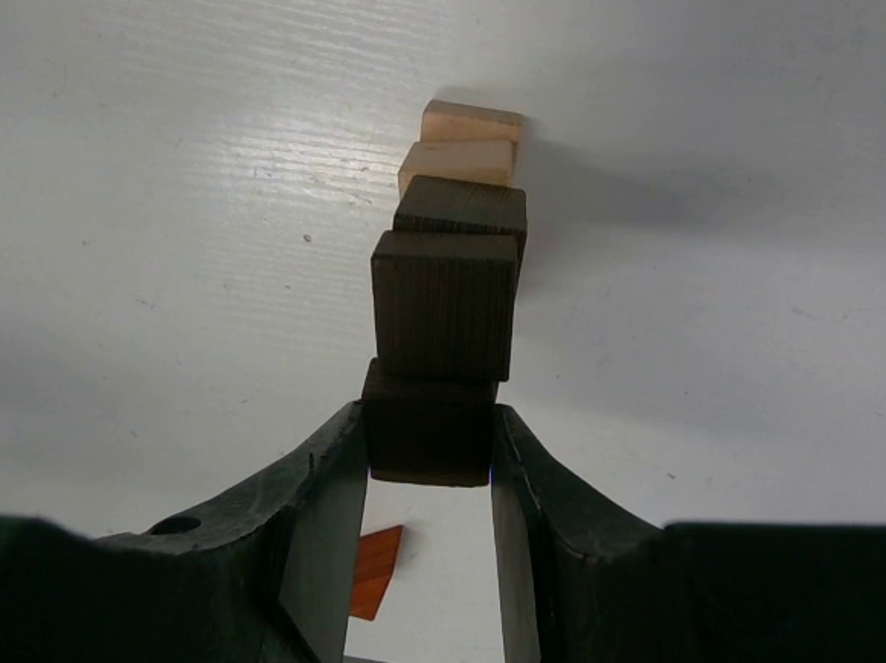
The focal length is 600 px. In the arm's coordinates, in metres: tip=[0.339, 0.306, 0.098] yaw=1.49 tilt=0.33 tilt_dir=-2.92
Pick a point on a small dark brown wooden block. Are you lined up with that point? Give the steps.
Small dark brown wooden block: pixel (441, 285)
Spot straight below the gripper: (430, 418)
Error right in the picture ≈ 0.005 m
Error up in the picture ≈ 0.041 m
Picture right, in the arm's axes = (cos(yaw), sin(yaw)) = (cos(1.49), sin(1.49)) = (0.081, 0.997)
Picture up, in the arm's axes = (-sin(yaw), cos(yaw)) = (-0.997, 0.081)
Move = error right × picture right + error up × picture up = 0.005 × (0.081, 0.997) + 0.041 × (-0.997, 0.081) = (-0.040, 0.008) m
Target = tip + move = (0.339, 0.306) + (-0.040, 0.008) = (0.299, 0.314) m
Length of the move = √((-0.040)² + 0.008²) = 0.041 m
Lined up (within 0.02 m)? 0.041 ≥ 0.02, so no
